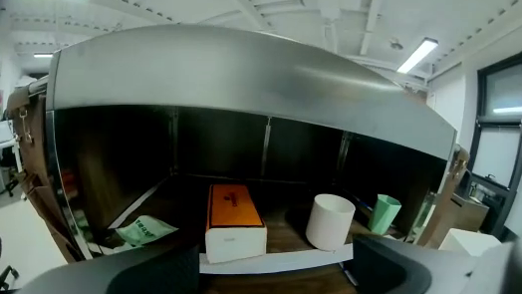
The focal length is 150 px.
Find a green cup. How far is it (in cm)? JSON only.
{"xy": [387, 208], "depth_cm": 31.4}
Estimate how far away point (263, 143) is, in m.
0.583
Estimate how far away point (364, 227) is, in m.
0.361
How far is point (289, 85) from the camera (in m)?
0.127
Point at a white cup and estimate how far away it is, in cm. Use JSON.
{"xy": [333, 211], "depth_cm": 25.4}
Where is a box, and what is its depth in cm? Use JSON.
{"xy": [235, 229], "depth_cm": 19.8}
